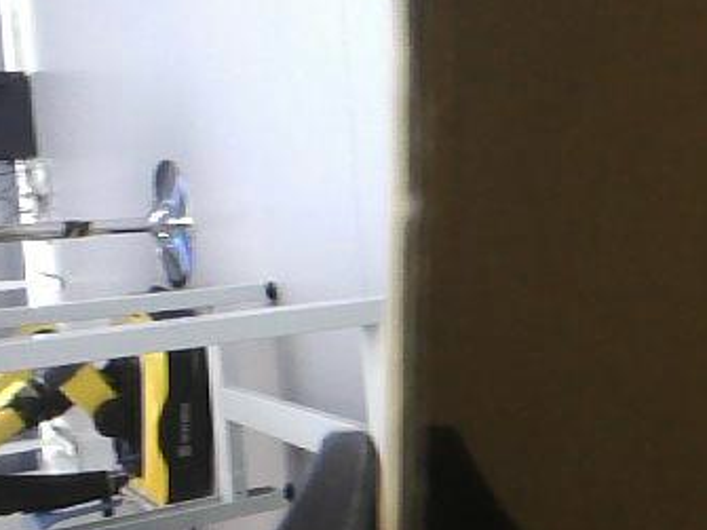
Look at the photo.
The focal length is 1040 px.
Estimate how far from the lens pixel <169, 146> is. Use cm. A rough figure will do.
276 cm

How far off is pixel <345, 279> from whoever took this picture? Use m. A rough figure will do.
1.99 m

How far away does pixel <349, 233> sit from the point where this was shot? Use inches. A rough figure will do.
77 in

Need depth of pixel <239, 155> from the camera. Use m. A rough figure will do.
2.38 m

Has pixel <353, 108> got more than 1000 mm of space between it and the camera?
yes

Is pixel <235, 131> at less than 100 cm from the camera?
no

